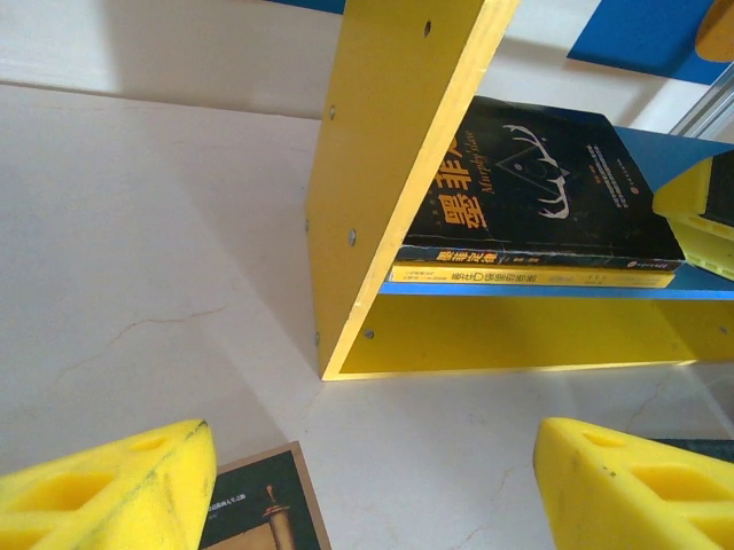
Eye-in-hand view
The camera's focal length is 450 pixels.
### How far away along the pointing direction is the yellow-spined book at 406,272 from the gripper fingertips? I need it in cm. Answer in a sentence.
The approach-axis offset between the TCP and the yellow-spined book at 406,272 is 16.1 cm.

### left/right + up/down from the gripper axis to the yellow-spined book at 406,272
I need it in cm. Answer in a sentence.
To center the yellow-spined book at 406,272 on the tool axis, the gripper moves 1.9 cm right and 3.7 cm down.

